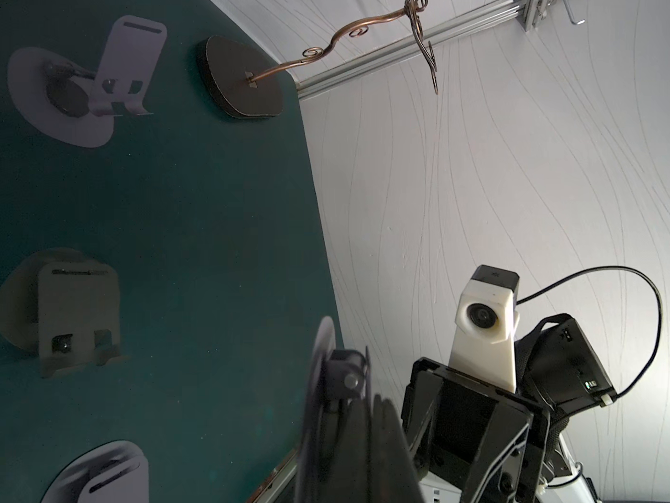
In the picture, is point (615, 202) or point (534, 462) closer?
point (534, 462)

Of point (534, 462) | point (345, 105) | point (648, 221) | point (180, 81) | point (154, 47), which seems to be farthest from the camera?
point (345, 105)

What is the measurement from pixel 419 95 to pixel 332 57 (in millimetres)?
228

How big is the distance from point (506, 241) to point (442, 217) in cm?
14.9

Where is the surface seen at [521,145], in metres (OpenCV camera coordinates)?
(0.414, -0.220, 0.654)

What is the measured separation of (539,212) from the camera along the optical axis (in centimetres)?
64.2

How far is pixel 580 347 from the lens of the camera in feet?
0.84

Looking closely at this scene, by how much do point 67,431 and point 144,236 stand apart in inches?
6.83

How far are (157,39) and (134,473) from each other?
356 mm

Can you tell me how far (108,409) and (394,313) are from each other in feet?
1.87

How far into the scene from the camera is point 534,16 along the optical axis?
619 mm

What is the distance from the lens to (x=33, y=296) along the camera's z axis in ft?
0.95

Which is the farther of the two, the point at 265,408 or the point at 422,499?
the point at 265,408

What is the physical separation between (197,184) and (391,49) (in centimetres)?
56.7

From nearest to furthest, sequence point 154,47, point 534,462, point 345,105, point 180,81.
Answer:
point 534,462 → point 154,47 → point 180,81 → point 345,105

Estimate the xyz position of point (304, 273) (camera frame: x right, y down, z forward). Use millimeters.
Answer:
(-57, 40, 673)

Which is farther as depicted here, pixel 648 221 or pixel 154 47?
pixel 648 221

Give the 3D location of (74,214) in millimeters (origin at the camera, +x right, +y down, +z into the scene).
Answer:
(-233, -33, 324)

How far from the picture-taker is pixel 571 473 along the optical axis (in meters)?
0.31

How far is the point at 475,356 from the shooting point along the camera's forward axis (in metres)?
0.23

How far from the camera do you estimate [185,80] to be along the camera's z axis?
0.47 meters

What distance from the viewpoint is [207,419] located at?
1.339ft

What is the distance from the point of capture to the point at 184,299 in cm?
41.1
